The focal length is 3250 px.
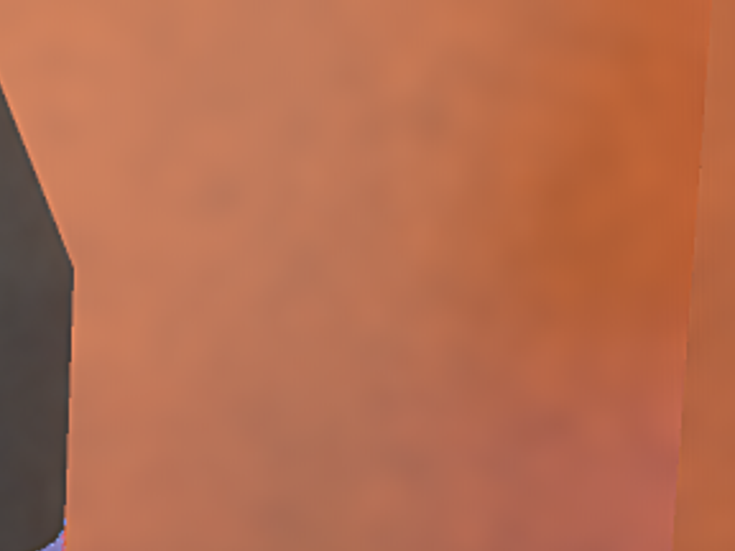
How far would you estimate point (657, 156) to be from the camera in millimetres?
488

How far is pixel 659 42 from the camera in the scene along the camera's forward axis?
19.13 inches

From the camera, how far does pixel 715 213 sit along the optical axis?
471mm

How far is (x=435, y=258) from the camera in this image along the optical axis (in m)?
0.516

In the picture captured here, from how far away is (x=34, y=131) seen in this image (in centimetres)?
56.8
